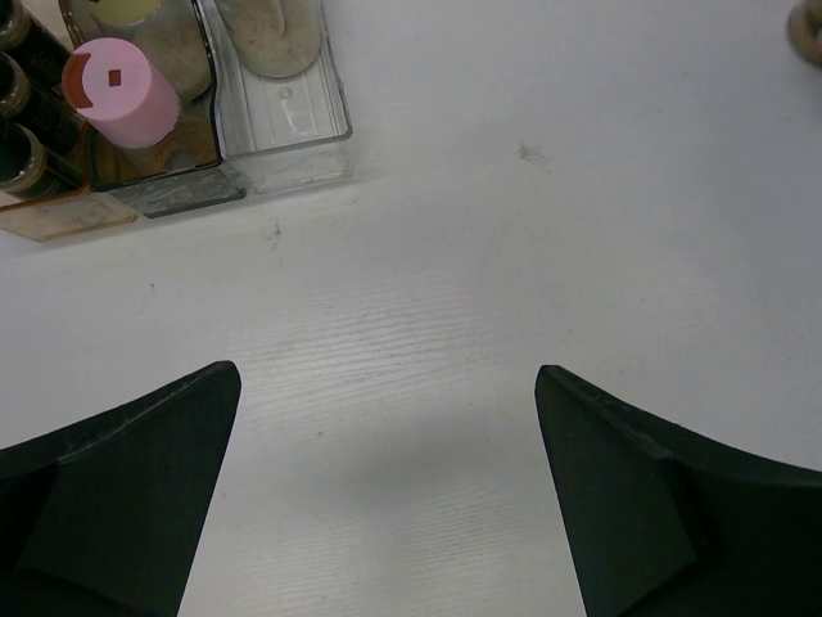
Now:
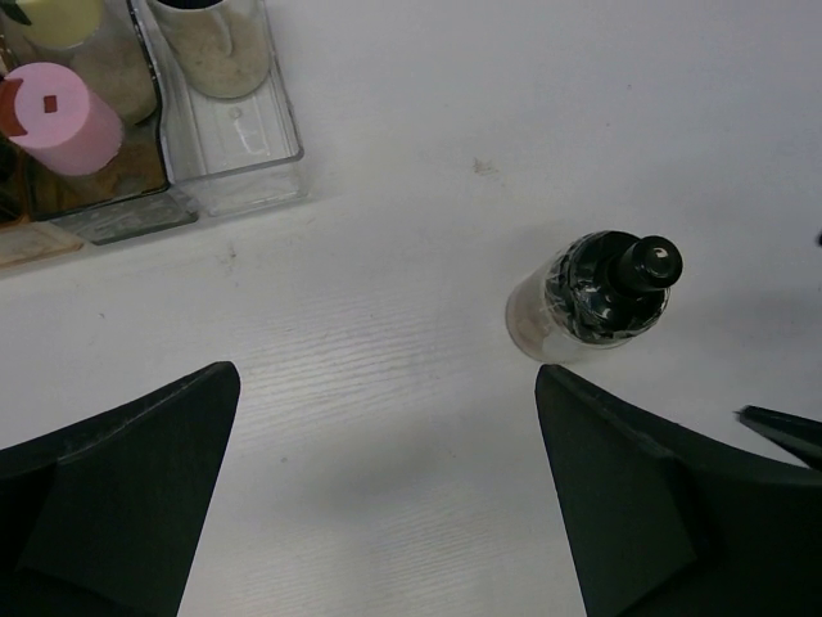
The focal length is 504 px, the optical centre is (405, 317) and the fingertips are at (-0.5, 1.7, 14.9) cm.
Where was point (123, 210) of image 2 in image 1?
[177, 183]
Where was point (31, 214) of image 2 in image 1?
[92, 184]
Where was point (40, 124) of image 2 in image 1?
[104, 97]
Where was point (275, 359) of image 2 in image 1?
[315, 335]
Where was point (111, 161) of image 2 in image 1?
[167, 136]
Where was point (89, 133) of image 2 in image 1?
[148, 107]
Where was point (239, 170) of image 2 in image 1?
[287, 147]
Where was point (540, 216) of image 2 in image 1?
[583, 203]
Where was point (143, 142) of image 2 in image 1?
[196, 118]
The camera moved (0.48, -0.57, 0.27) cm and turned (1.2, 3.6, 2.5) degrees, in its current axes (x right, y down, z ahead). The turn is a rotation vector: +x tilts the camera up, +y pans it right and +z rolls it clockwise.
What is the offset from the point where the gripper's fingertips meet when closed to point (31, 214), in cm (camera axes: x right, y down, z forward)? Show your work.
Match in image 1: (92, 184)
Lens distortion: small, but the point shifts too little to triangulate reliably
Depth ≈ 28.6 cm
Right of the camera ≈ -21.6 cm
Down from the camera ≈ -5.9 cm
Offset = (right, down, depth) - fingertips = (-21.6, -5.9, 28.6) - (-0.5, 1.7, 14.9) = (-21.1, -7.6, 13.7) cm
Is that point where the fingertips would close? no
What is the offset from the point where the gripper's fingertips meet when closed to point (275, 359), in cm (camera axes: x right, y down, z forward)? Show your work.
Match in image 1: (315, 335)
Lens distortion: small
With the camera's turn undone = (315, 335) rotated by (-1.2, -3.6, -2.5) degrees = (283, 351)
Shift in x = 283 - 275 = 8 px, too small to triangulate
Depth ≈ 34.1 cm
Right of the camera = (x - centre x) × depth / focal length = (275 - 405) × 34.1 / 504 = -8.8 cm
Down from the camera = (y - centre y) × depth / focal length = (359 - 317) × 34.1 / 504 = 2.8 cm
Offset = (right, down, depth) - fingertips = (-8.8, 2.8, 34.1) - (-0.5, 1.7, 14.9) = (-8.3, 1.1, 19.2) cm
Is that point where the fingertips would close? no
